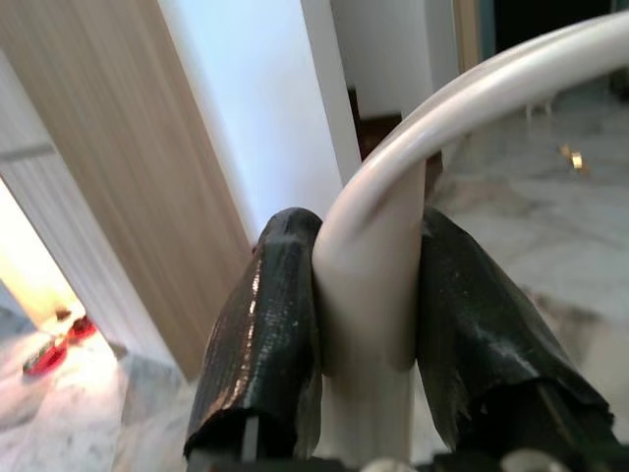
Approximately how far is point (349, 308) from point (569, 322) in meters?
1.215

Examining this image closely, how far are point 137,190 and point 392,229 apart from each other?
110.7 centimetres

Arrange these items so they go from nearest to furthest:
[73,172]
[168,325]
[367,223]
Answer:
1. [367,223]
2. [73,172]
3. [168,325]

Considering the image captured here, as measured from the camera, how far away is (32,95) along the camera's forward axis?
0.864m

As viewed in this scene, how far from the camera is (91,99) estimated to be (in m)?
0.954

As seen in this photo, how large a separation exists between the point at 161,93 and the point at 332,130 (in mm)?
493

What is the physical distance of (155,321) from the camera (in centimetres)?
111.9

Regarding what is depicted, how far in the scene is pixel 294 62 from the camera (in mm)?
987

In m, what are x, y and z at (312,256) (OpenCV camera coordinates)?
(0.000, 0.005, 0.072)

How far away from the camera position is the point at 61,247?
115.8 centimetres

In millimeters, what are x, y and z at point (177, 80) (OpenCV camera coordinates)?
(-397, -432, 1147)

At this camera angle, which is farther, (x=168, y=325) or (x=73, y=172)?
(x=168, y=325)

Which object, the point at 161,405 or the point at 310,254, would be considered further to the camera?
the point at 161,405

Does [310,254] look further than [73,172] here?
No

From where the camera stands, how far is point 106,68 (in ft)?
3.212

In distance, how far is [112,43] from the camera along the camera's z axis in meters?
0.990

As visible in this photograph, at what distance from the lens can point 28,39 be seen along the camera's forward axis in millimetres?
863

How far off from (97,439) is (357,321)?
53.60 inches

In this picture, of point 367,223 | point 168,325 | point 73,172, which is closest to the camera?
point 367,223

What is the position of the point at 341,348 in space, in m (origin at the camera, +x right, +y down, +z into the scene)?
(0.005, 0.023, 0.075)

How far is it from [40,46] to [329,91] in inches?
25.97

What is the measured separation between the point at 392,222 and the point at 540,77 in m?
0.038

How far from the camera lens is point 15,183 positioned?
3.547 ft
